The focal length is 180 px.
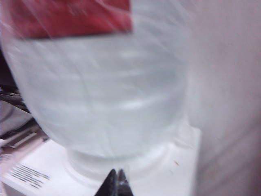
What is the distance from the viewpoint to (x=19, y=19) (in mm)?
188

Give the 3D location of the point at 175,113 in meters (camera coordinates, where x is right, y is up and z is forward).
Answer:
(0.060, -0.023, 0.264)

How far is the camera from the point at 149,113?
0.229 m

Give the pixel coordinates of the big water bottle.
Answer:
(102, 90)

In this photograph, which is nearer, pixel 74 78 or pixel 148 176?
pixel 74 78

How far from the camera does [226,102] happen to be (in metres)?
0.402

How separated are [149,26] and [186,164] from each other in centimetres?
23.9

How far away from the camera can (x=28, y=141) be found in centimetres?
75.3

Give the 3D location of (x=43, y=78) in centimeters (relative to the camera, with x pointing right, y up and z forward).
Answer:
(-9.9, 2.1, 20.8)

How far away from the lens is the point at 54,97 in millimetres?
213

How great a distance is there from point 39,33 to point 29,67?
49 millimetres

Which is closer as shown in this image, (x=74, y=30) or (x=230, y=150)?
(x=74, y=30)

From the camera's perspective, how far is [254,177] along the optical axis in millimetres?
438

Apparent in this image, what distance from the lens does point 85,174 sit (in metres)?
0.297

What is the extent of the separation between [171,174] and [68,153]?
7.22 inches

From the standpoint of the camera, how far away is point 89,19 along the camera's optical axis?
0.552 ft

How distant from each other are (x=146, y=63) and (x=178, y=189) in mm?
193

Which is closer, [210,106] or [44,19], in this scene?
[44,19]
